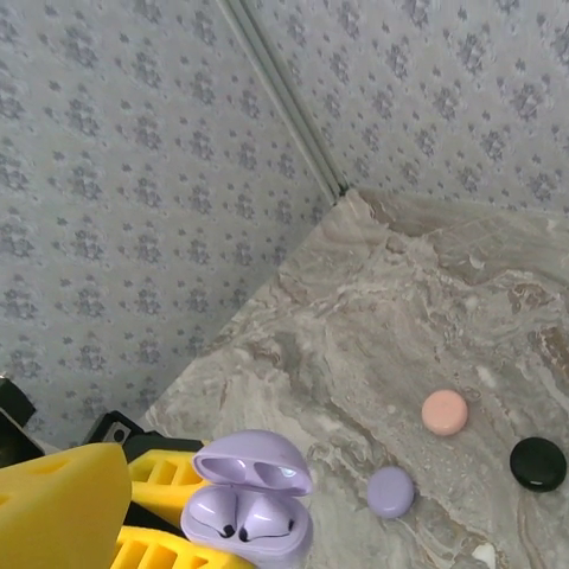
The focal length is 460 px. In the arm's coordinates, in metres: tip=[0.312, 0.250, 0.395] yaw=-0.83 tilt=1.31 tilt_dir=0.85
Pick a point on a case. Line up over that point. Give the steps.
Case: pixel (251, 528)
Where the gripper would land: below the image
Error right in the image ~ -0.060 m
Error up in the image ~ 0.013 m
Image right, in the arm's axes = (cos(yaw), sin(yaw)) = (cos(-0.83), sin(-0.83)) = (0.675, -0.738)
Image up, in the arm's axes = (-sin(yaw), cos(yaw)) = (0.738, 0.675)
Move = error right * image right + error up * image up = -0.060 * (0.675, -0.738) + 0.013 * (0.738, 0.675) = (-0.031, 0.053) m
Target = tip + move = (0.312, 0.250) + (-0.031, 0.053) = (0.281, 0.303) m
Length of the move = sqrt((-0.031)**2 + 0.053**2) = 0.061 m
Lined up before the move (within 0.02 m)? 0.061 >= 0.02, so no
